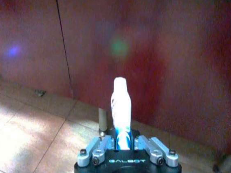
**Question:** Compute the depth of the small white-and-blue tube @ (121, 109) in camera coordinates. Tell me briefly.
**Answer:** Roughly 20.7 cm.

**Question:** distance between the small white-and-blue tube @ (121, 109) and the spot at pixel (202, 51)? Answer in a sentence.
**Answer:** It comes to 28.6 cm.

**Question:** Is the spot at pixel (151, 33) farther from the camera than the spot at pixel (53, 45), or is it the other way around? Answer in a sentence.
**Answer:** The spot at pixel (53, 45) is the farther one.

**Question:** Which object has the greater depth, the spot at pixel (155, 100) or the spot at pixel (173, 138)? Tell me briefly.
**Answer:** The spot at pixel (173, 138), I'd say.

